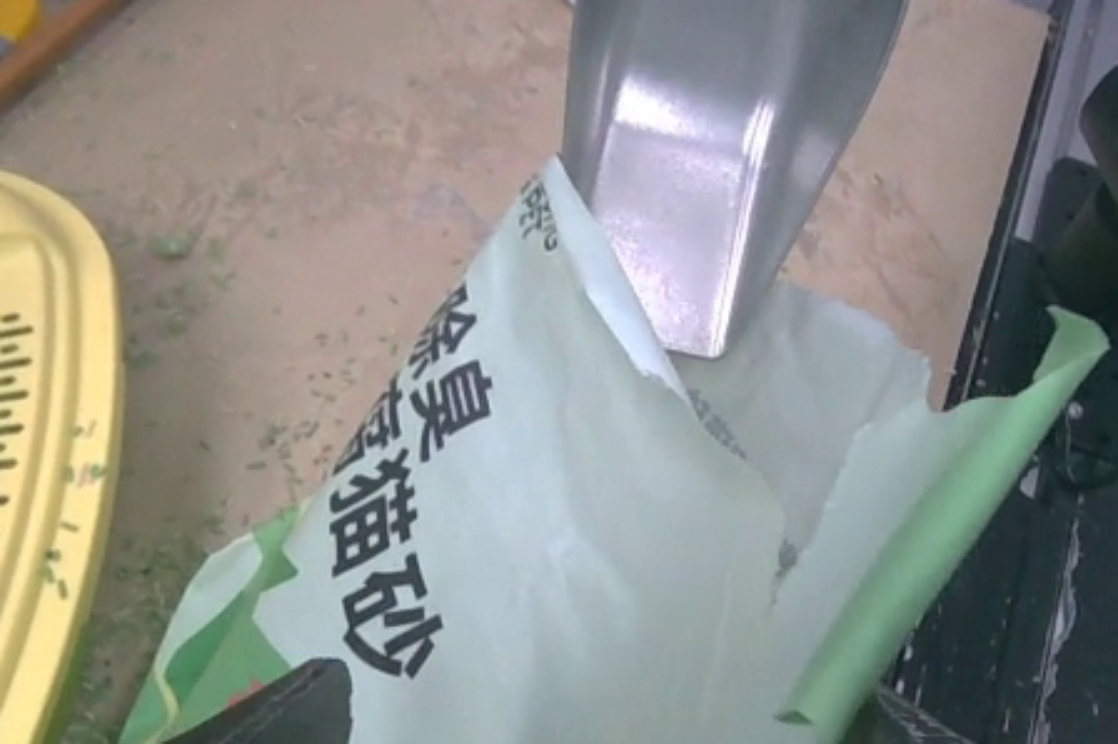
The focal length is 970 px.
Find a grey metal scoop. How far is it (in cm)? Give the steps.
Location: (732, 46)
Endpoints: (567, 108), (850, 138)
Span in pixels = √((850 − 567)² + (138 − 108)²) = 285 px
True span ≈ 7.4 cm
Depth = focal length × true span ÷ span in pixels = 970 × 7.4 ÷ 285 = 25.2 cm
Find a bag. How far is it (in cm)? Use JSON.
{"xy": [615, 577], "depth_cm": 20.5}
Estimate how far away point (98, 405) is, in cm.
33.2
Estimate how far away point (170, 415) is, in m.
0.427
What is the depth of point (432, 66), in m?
0.546
